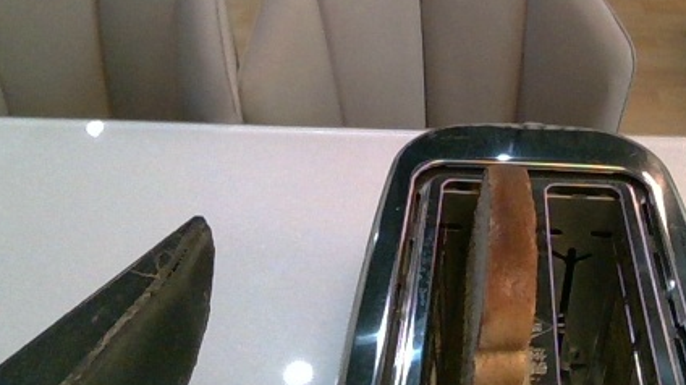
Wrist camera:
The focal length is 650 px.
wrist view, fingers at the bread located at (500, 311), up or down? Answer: Down.
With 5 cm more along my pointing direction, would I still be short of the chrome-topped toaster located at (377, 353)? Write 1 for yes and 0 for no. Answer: 1
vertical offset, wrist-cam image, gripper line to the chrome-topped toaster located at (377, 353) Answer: Down by 14.1 cm.
